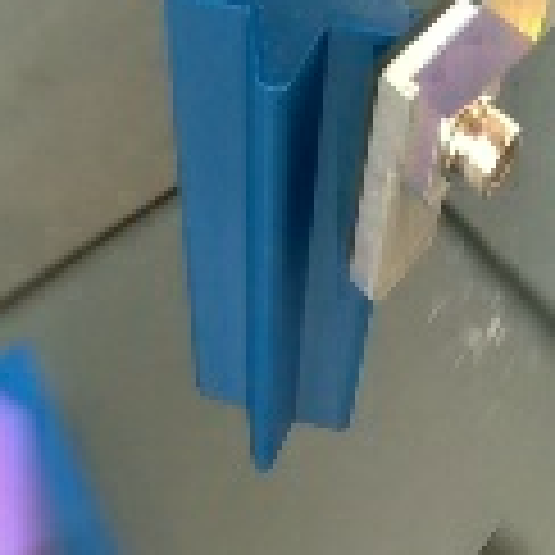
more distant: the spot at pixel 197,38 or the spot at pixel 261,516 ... the spot at pixel 261,516
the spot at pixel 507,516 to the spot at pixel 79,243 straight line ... 266 mm
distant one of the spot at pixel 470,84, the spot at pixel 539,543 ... the spot at pixel 539,543
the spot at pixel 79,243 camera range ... 426 mm
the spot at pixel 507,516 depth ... 363 mm
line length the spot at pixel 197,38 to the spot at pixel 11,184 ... 309 mm
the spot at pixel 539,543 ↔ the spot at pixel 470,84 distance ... 299 mm
